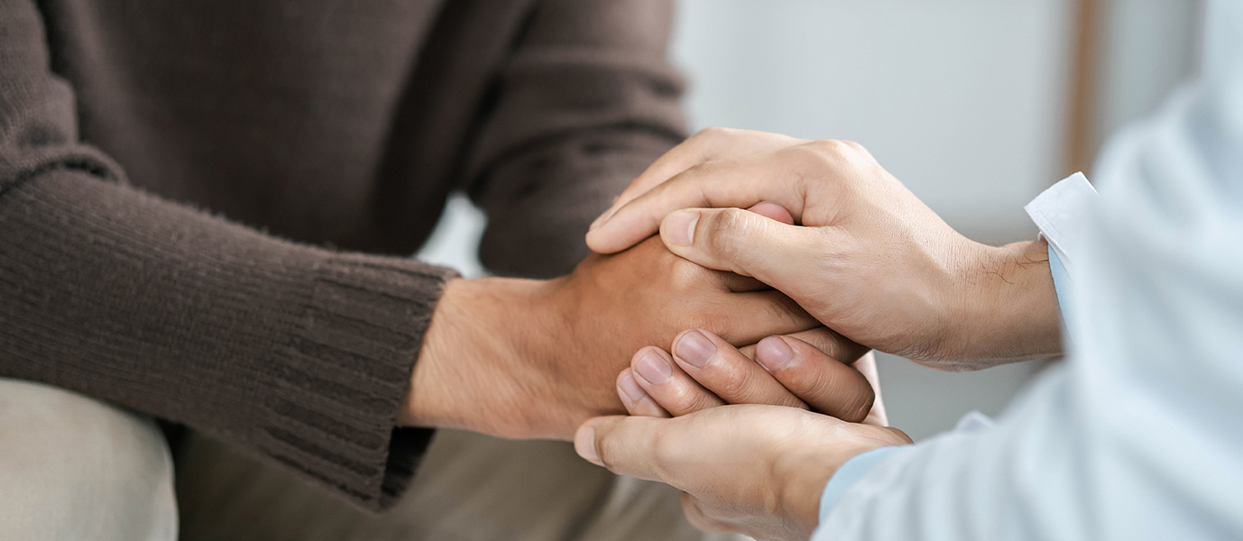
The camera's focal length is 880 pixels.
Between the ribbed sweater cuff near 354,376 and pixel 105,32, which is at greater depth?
pixel 105,32
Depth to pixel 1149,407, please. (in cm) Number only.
17.9
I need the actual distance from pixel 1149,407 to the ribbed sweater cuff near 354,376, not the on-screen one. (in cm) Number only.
28.1
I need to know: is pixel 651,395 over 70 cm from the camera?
no
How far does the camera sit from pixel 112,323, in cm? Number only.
35.7
